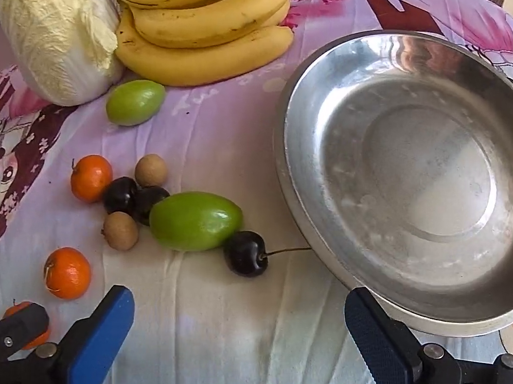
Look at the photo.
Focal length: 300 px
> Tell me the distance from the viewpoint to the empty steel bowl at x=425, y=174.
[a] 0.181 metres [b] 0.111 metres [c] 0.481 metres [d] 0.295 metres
a
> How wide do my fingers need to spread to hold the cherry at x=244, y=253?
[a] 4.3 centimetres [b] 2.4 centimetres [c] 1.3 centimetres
b
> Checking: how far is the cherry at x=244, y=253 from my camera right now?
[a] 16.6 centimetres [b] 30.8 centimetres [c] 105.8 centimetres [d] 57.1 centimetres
a
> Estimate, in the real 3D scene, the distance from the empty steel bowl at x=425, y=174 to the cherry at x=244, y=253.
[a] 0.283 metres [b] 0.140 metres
b
